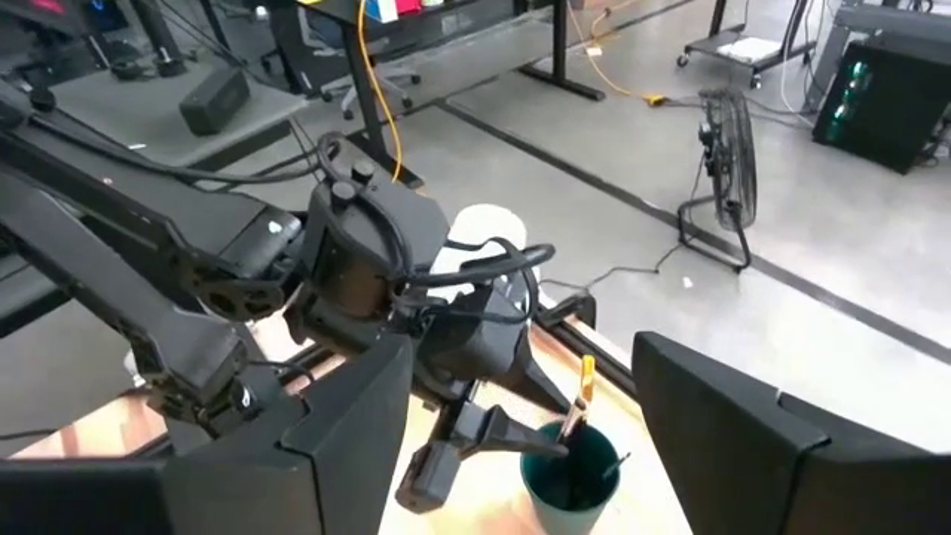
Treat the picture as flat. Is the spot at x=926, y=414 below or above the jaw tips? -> The spot at x=926, y=414 appears below the jaw tips in the picture.
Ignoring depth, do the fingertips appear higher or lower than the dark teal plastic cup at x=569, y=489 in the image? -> In the image, the fingertips appear higher than the dark teal plastic cup at x=569, y=489.
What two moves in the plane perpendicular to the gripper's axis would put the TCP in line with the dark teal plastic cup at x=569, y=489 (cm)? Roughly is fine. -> It's 7 centimetres right and 29 centimetres down.
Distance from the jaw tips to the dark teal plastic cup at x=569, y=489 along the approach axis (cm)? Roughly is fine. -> It's 25 centimetres.
